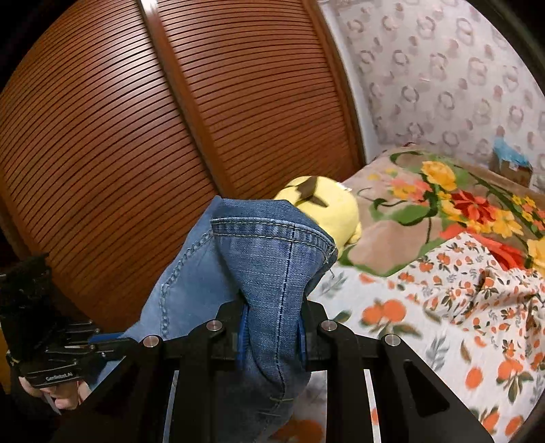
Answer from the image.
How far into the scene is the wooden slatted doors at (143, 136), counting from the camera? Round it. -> 0.49m
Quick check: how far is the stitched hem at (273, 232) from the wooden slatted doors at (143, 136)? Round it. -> 0.60m
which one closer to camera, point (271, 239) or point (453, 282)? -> point (271, 239)
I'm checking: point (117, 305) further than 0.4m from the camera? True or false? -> true
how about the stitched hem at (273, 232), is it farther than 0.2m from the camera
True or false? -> false
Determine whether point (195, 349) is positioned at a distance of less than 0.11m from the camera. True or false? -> true
